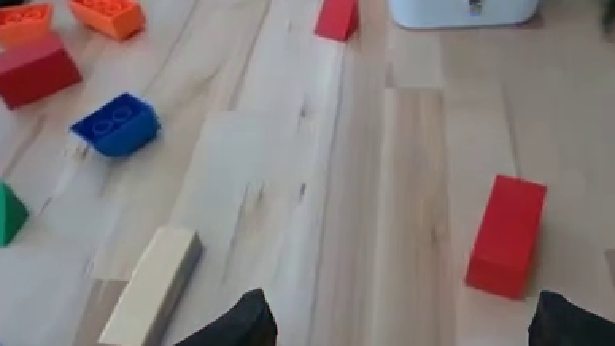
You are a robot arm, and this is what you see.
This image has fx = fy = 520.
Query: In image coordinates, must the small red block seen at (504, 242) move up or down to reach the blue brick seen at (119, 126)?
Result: up
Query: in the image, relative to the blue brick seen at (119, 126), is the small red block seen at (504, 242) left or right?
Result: right
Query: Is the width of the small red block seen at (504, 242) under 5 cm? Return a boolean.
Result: true
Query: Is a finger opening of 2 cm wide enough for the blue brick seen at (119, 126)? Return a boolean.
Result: false
